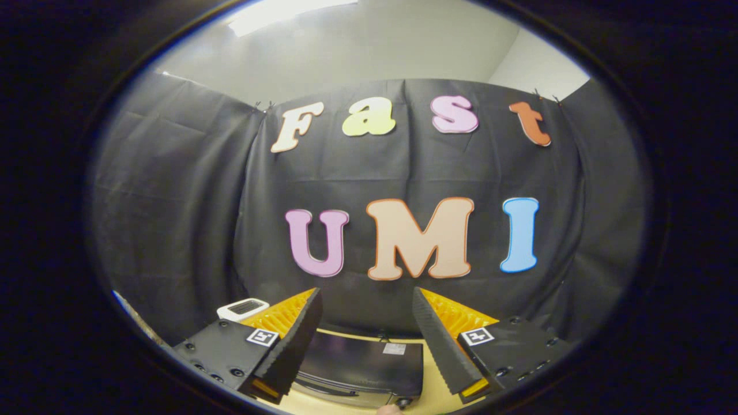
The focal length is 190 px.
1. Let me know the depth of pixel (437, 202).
Pixel (437, 202) sits about 0.614 metres away.
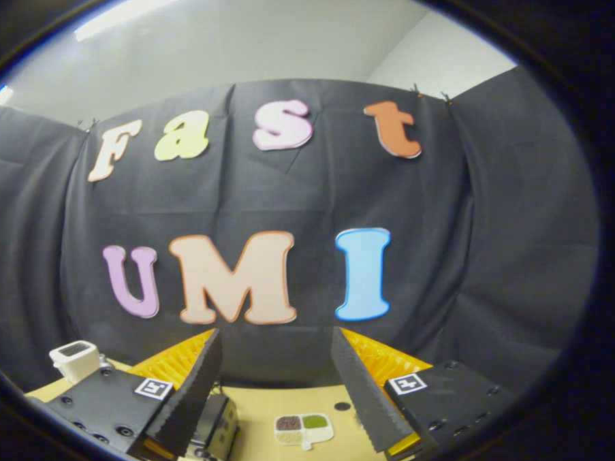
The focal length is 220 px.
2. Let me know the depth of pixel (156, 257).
Pixel (156, 257) sits about 0.603 metres away.
